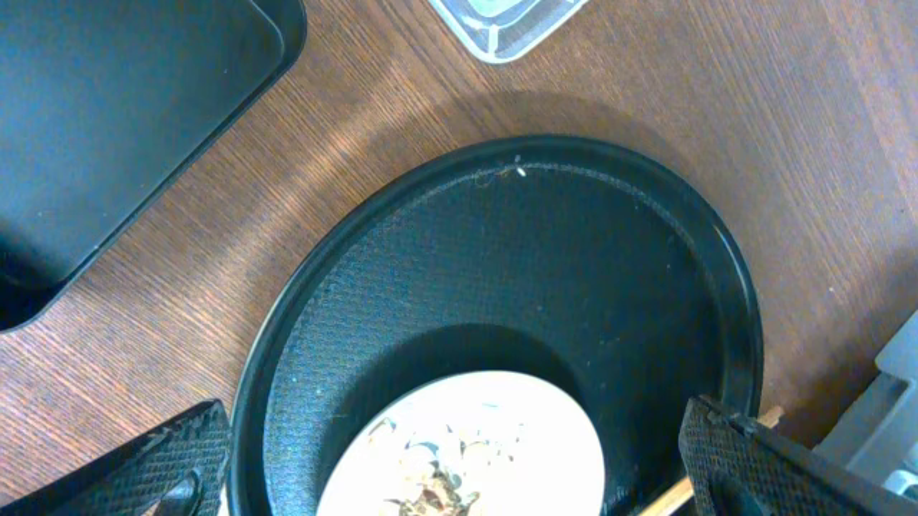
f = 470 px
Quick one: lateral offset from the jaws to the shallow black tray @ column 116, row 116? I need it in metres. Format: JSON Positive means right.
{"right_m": -0.155}

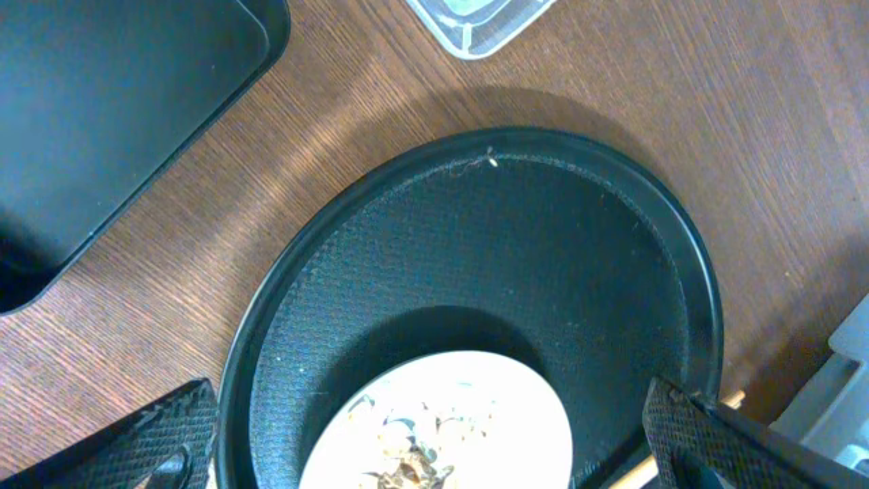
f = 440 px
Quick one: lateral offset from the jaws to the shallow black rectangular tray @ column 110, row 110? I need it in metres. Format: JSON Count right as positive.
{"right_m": -0.155}

